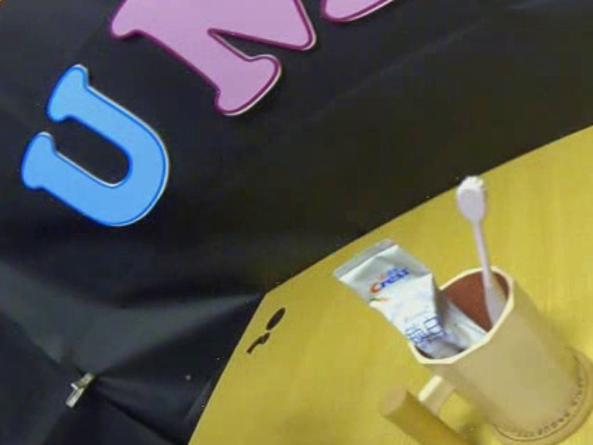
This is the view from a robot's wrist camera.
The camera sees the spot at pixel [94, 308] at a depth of 100 centimeters.
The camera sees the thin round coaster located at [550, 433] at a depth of 21 centimeters.
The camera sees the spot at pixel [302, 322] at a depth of 72 centimeters.
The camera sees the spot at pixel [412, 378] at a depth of 38 centimeters.
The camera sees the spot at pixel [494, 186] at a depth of 58 centimeters.
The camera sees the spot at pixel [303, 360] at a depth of 60 centimeters.
